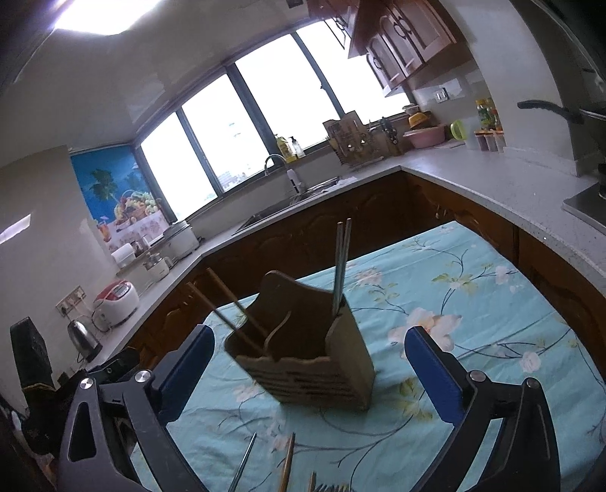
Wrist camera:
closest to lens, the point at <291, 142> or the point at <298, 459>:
point at <298, 459>
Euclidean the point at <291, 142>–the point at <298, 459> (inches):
71.0
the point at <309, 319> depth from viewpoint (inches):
10.0
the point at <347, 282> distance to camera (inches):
18.6
